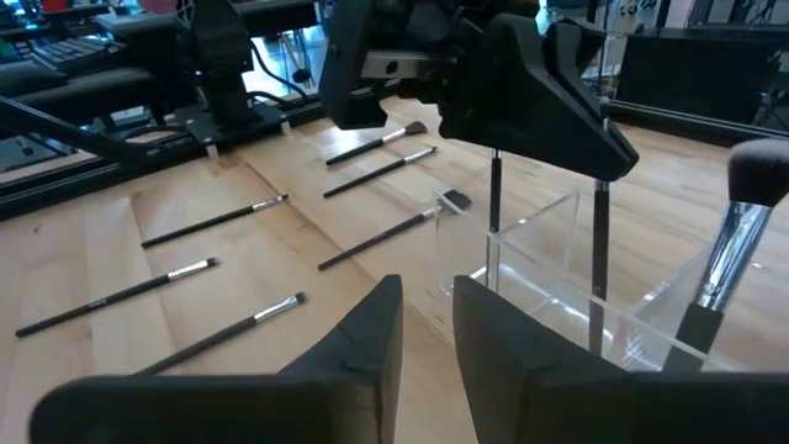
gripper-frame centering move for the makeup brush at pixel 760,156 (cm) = 15 to the right, 2 up
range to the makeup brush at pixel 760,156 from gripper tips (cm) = 18
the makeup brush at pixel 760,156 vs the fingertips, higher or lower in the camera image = higher
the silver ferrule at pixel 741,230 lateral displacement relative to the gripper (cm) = 14 to the right
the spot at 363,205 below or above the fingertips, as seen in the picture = above
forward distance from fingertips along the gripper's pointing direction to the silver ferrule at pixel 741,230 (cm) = 7
